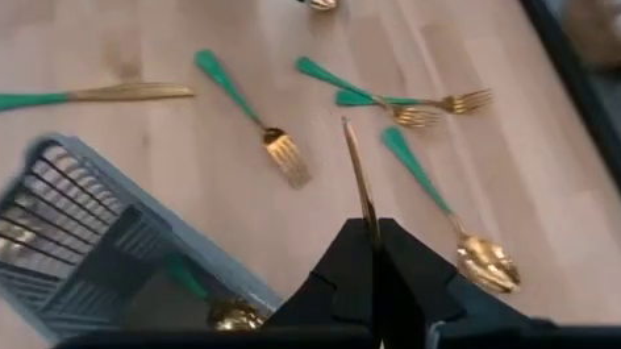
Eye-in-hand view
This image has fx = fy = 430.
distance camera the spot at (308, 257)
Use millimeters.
Maybe 409 millimeters.
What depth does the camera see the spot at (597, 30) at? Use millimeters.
The camera is 1427 millimeters from the spot at (597, 30).
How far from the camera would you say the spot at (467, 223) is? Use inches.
Maybe 17 inches.
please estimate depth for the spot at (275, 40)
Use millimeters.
That's 505 millimeters.
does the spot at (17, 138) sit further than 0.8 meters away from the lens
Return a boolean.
False
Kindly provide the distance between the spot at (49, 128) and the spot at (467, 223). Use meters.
0.44 meters or so.
